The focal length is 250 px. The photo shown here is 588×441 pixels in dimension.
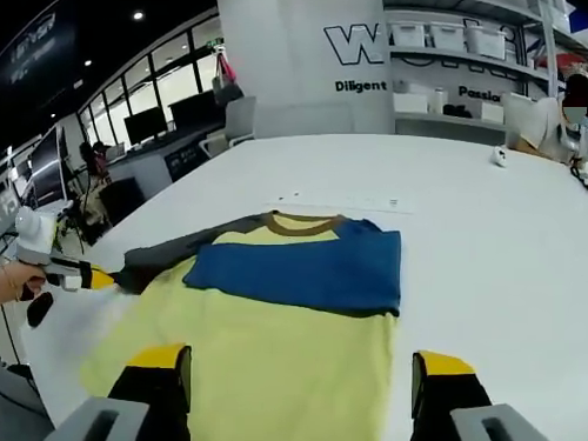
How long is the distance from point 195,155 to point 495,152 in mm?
2373

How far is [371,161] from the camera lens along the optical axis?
65.0 cm

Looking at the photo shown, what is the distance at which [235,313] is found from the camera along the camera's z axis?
0.27 m

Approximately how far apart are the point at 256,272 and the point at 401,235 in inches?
8.73

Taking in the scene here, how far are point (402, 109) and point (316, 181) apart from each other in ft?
5.19

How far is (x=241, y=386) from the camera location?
19.3 centimetres

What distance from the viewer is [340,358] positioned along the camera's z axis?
206 millimetres

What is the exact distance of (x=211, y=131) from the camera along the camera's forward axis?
238.5 centimetres

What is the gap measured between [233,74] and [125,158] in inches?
57.13

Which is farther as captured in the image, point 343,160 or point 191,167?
point 191,167

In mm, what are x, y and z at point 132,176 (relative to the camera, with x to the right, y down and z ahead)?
(-1676, -483, 2158)

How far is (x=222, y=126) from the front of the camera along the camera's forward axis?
2.49m

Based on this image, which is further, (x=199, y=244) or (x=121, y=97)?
(x=121, y=97)

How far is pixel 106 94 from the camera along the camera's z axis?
12.446 feet

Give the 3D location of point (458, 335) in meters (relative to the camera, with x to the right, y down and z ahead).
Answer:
(0.170, 0.116, 0.194)

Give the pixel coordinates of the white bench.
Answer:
[518,251]

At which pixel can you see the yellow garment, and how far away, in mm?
(282,368), 206 mm

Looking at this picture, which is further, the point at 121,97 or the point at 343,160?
the point at 121,97

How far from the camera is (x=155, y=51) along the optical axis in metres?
3.04
